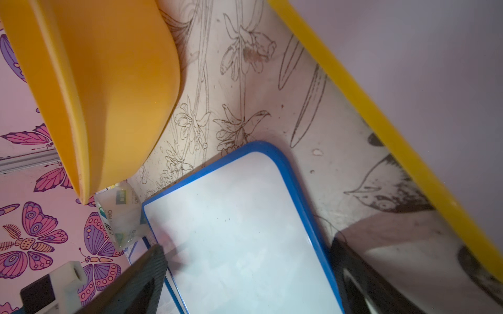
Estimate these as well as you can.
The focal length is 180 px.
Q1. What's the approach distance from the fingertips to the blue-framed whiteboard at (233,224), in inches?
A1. 1.9 inches

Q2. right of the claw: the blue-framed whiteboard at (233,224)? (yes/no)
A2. No

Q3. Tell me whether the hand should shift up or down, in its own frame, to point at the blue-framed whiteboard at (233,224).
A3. Down

